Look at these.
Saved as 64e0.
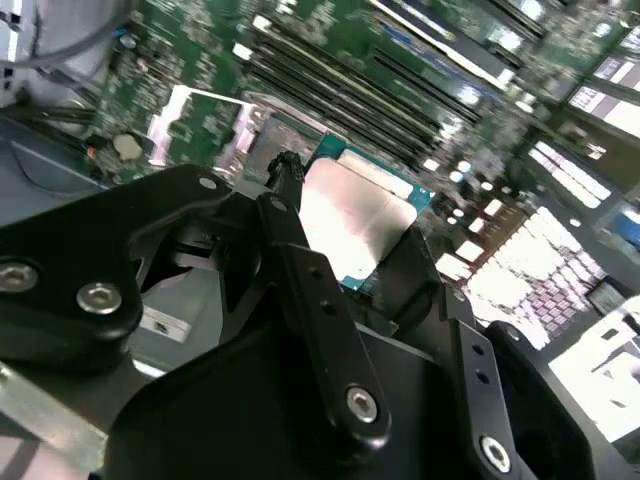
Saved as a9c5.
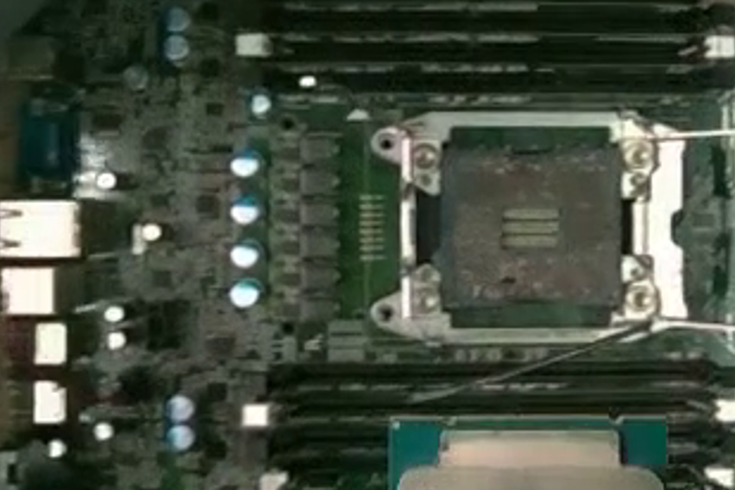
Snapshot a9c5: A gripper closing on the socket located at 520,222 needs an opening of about 9 cm.
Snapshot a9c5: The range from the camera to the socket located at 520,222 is 31 cm.
